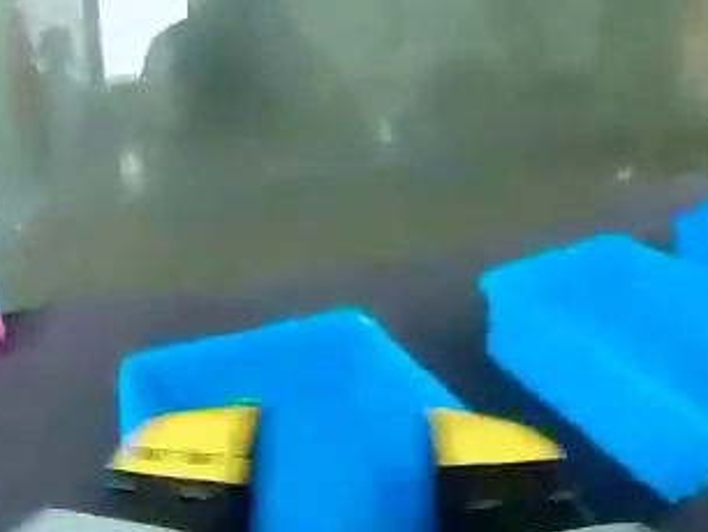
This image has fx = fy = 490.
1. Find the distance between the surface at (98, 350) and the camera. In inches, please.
I'd estimate 11.7 inches.
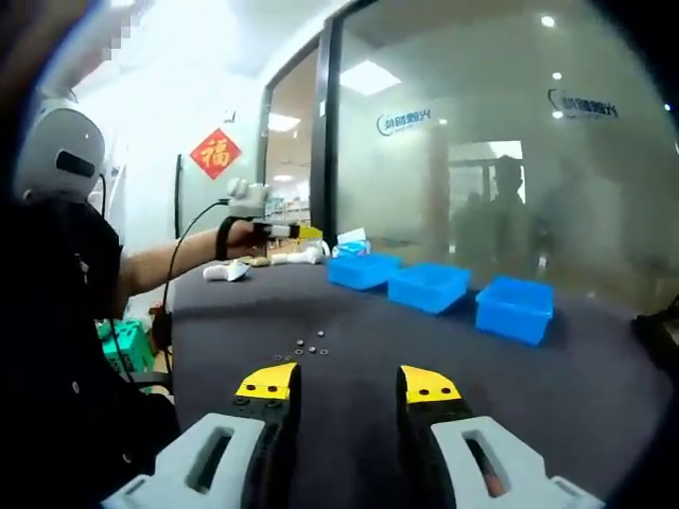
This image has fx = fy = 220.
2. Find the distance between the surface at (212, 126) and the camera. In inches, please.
I'd estimate 52.6 inches.
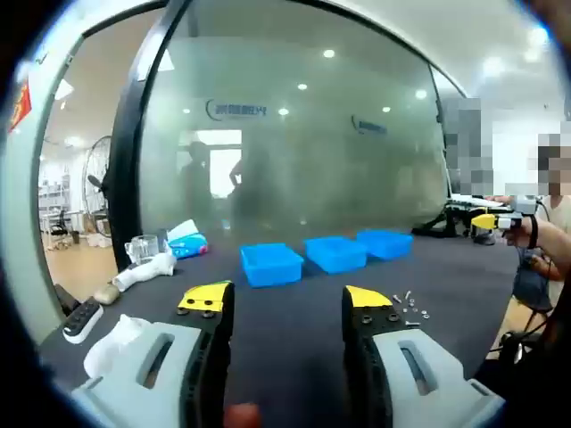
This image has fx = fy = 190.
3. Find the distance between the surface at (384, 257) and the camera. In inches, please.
I'd estimate 18.7 inches.
